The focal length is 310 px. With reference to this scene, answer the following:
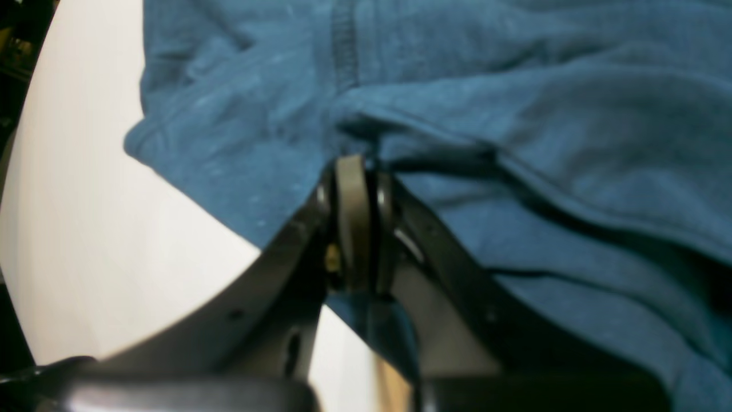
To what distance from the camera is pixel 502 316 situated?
0.056 m

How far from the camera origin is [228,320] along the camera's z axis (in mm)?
54

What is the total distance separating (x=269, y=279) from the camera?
0.211 feet
